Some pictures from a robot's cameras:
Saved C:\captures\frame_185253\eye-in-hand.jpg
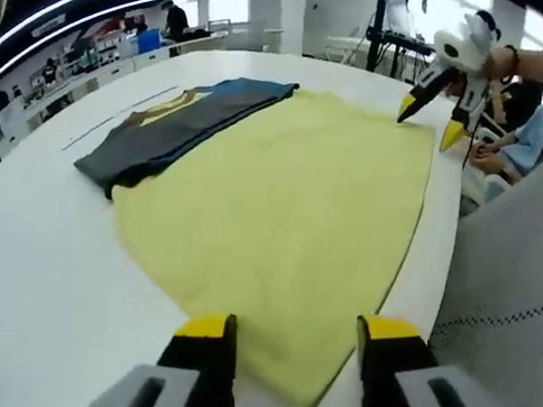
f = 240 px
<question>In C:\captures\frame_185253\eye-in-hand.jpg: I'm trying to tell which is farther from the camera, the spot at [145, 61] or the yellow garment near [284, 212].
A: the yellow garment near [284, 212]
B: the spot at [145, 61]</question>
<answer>B</answer>
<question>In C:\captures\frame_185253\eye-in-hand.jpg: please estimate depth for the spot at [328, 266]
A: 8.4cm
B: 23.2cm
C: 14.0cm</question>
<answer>C</answer>
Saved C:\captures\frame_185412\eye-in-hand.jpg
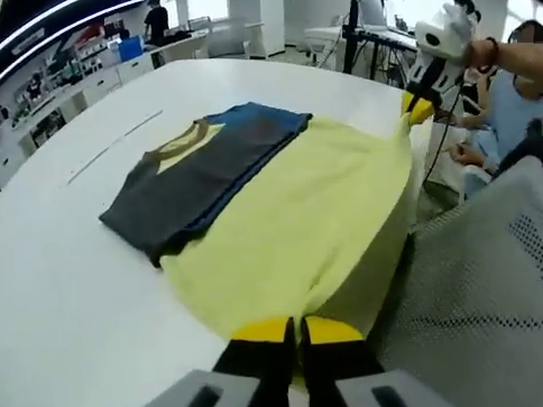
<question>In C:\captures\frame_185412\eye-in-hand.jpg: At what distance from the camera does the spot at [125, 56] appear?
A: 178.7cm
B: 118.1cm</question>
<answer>A</answer>
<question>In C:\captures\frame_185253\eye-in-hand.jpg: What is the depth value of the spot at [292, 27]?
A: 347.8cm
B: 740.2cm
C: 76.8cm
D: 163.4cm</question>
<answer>A</answer>
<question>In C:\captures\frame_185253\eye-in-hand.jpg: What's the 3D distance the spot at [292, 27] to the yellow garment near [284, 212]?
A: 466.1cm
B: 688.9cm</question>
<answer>A</answer>
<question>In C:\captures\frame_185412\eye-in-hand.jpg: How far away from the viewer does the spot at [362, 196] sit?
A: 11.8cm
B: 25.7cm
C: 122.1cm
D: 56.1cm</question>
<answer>B</answer>
